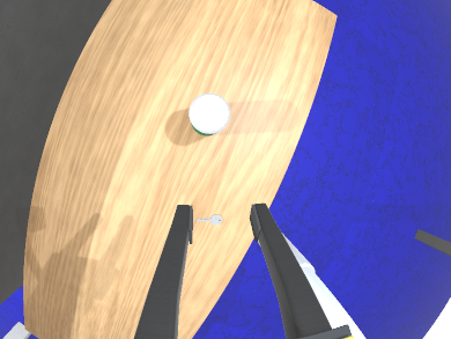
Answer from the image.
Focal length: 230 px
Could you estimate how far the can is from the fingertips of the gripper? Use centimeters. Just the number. 23.1
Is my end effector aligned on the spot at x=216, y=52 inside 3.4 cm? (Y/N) N.
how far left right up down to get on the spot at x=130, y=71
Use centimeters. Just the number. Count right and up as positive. -17.1, 4.7
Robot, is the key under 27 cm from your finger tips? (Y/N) N.
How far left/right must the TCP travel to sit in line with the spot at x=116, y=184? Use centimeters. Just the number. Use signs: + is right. -20.2
